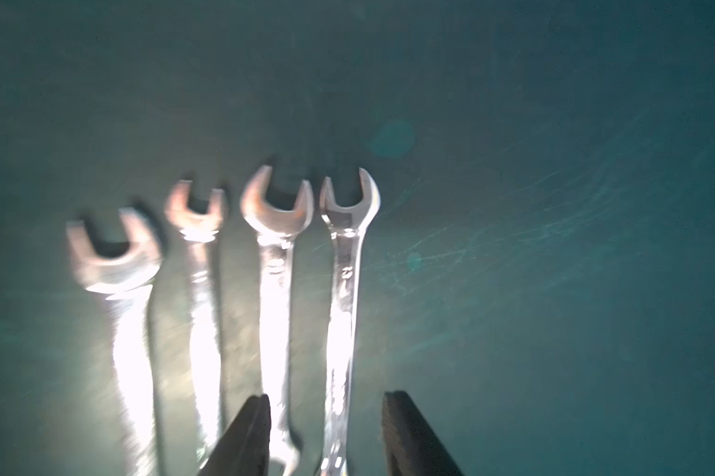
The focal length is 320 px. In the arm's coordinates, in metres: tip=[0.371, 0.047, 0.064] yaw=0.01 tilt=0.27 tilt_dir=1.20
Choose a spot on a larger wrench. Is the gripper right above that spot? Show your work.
Larger wrench: at (278, 226)
Spot straight below the gripper: (316, 338)
Gap right in the picture ≈ -0.016 m
Gap up in the picture ≈ 0.050 m
Picture right, in the arm's axes = (cos(yaw), sin(yaw)) = (cos(0.01), sin(0.01)) = (1.000, 0.010)
Picture up, in the arm's axes = (-sin(yaw), cos(yaw)) = (-0.010, 1.000)
Move = gap right × picture right + gap up × picture up = -0.016 × (1.000, 0.010) + 0.050 × (-0.010, 1.000) = (-0.017, 0.050) m
Goal = tip + move = (0.371, 0.047) + (-0.017, 0.050) = (0.354, 0.097) m
Distance to move = √((-0.017)² + 0.050²) = 0.053 m
Lined up (within 0.02 m)? 0.053 ≥ 0.02, so no
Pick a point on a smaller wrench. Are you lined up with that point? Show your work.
Smaller wrench: at (200, 226)
Spot straight below the gripper: (316, 338)
Gap right in the picture ≈ -0.048 m
Gap up in the picture ≈ 0.050 m
Picture right, in the arm's axes = (cos(yaw), sin(yaw)) = (cos(0.01), sin(0.01)) = (1.000, 0.010)
Picture up, in the arm's axes = (-sin(yaw), cos(yaw)) = (-0.010, 1.000)
Move = gap right × picture right + gap up × picture up = -0.048 × (1.000, 0.010) + 0.050 × (-0.010, 1.000) = (-0.049, 0.050) m
Goal = tip + move = (0.371, 0.047) + (-0.049, 0.050) = (0.322, 0.097) m
Distance to move = √((-0.049)² + 0.050²) = 0.070 m
Lined up (within 0.02 m)? 0.070 ≥ 0.02, so no
